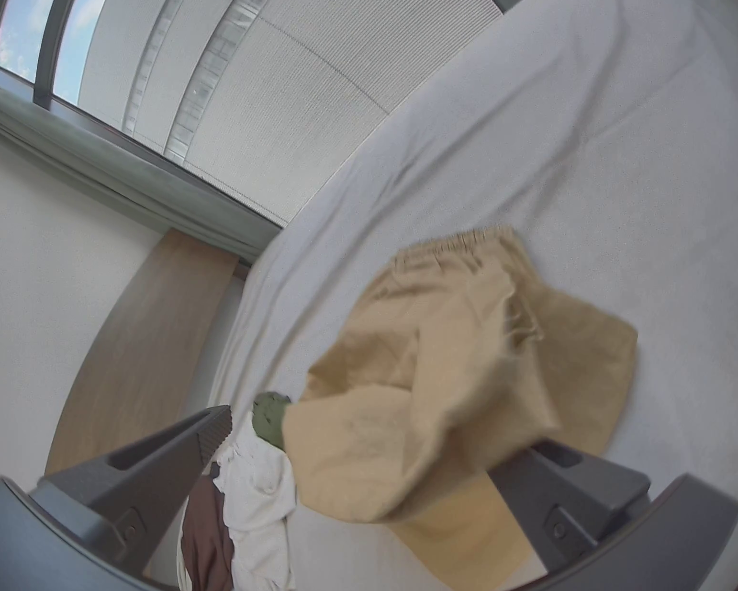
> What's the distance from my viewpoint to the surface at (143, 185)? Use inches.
28.8
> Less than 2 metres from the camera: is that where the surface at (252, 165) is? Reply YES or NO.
YES
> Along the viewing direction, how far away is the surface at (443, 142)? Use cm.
36.1
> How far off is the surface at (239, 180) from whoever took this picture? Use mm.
946
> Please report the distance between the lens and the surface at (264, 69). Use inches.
24.8
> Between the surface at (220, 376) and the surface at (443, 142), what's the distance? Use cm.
90.7
